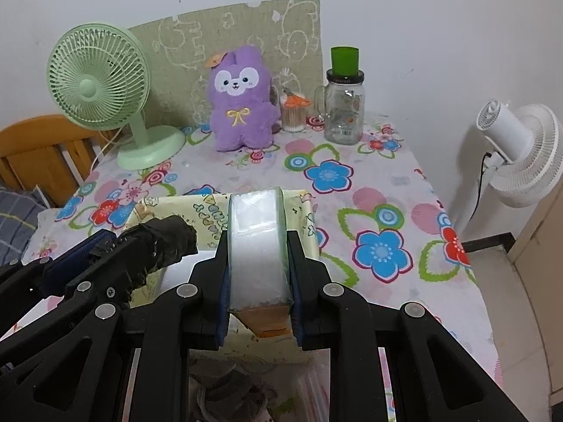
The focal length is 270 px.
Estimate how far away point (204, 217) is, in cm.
29.3
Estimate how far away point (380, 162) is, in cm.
45.4
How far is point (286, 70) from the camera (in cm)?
57.7
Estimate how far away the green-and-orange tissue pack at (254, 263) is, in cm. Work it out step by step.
True size ≈ 2.2 cm
Edges: (228, 266), (288, 261)
Size in the image = √((288 − 228)² + (266 − 261)²) = 60 px
Depth = focal length × true size / size in the image = 270 × 2.2 / 60 = 9.9 cm
